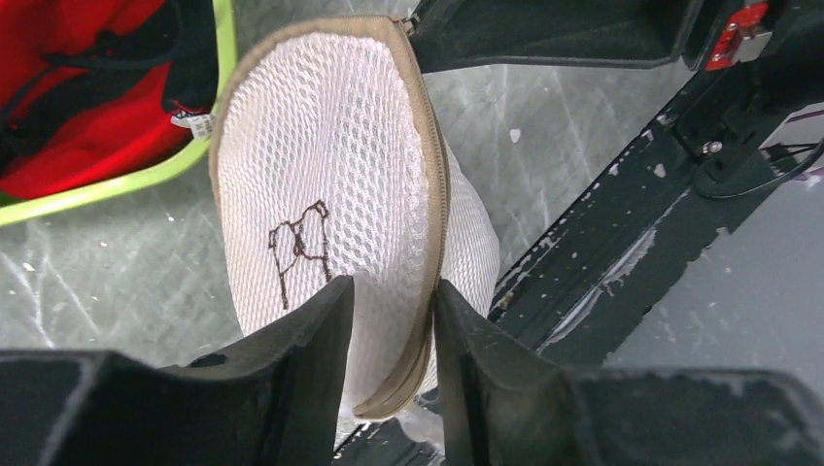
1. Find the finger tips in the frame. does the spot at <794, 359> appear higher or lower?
Lower
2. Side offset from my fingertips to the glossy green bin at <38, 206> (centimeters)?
Left: 17.8 centimeters
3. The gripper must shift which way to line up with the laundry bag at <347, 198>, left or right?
Left
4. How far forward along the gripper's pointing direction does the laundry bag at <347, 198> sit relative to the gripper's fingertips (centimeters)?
2.2 centimeters
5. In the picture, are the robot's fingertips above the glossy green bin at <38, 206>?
No
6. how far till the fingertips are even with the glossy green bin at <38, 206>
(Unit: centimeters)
5.8 centimeters
